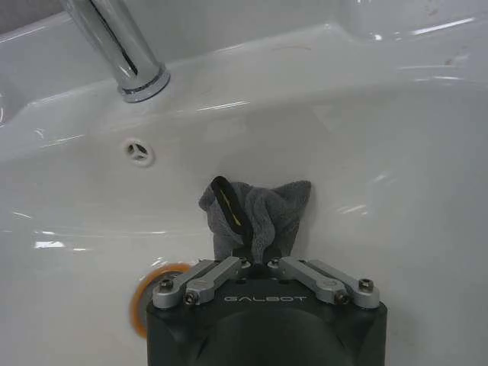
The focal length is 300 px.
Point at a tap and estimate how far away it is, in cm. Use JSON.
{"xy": [122, 46], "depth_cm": 24.2}
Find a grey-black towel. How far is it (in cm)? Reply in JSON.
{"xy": [259, 207], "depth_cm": 20.7}
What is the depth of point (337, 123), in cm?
20.7
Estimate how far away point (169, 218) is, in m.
0.294
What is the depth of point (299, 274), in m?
0.142
